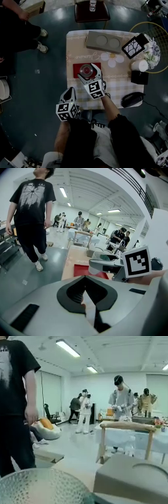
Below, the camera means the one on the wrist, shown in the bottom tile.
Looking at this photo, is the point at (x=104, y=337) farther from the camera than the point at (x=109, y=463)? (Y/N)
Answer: Y
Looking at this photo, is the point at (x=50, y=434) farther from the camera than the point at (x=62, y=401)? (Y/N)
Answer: N
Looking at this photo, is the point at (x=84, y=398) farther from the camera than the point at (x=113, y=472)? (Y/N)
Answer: Y
